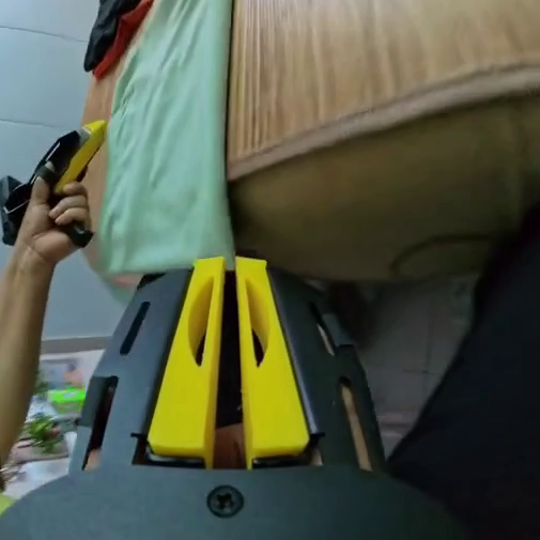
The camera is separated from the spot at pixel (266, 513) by 4 cm.
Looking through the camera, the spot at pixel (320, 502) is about 4 cm away.
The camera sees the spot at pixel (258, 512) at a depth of 4 cm.
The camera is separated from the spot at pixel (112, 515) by 4 cm.
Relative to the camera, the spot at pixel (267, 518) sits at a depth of 4 cm.
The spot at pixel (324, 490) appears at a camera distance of 5 cm.
